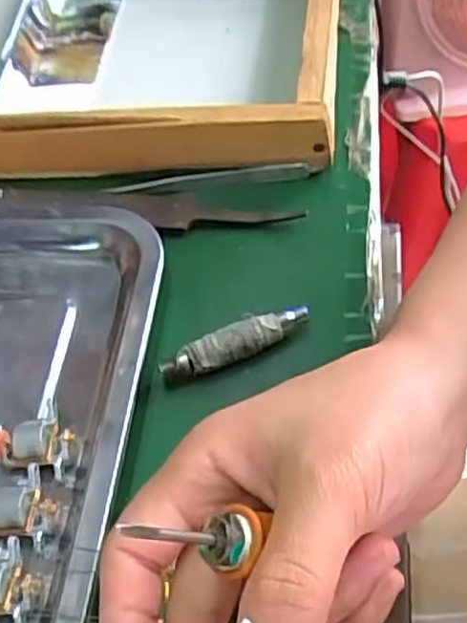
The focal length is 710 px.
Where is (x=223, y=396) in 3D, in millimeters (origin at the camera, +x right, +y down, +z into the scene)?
(-4, 39, 323)

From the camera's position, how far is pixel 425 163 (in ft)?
3.058

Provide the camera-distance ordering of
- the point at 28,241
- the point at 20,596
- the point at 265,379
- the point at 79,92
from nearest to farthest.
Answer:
the point at 20,596 < the point at 265,379 < the point at 28,241 < the point at 79,92

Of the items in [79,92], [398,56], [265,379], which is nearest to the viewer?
[265,379]

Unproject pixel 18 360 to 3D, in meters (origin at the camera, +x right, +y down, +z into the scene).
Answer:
(-0.103, 0.024, 0.341)

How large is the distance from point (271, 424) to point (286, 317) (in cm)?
13.5

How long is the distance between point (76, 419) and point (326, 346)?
0.118 meters

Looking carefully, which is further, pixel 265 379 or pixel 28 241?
pixel 28 241

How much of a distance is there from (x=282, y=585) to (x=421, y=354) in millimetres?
82

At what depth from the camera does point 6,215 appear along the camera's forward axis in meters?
0.380

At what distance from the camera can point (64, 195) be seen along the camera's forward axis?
1.307 feet

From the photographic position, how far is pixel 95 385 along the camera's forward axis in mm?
330

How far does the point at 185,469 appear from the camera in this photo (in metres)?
0.197

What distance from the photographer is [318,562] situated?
0.167m

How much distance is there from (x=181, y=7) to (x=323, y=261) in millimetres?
264

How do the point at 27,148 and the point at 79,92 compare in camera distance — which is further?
the point at 79,92

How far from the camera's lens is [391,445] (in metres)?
0.185

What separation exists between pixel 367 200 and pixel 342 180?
0.78 inches

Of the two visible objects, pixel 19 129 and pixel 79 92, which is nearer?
pixel 19 129

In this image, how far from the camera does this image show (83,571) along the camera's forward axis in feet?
0.843

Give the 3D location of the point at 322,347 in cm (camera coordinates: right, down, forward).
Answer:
(4.1, 1.7, 32.8)

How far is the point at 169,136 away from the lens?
1.282ft

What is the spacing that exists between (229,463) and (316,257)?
186 millimetres
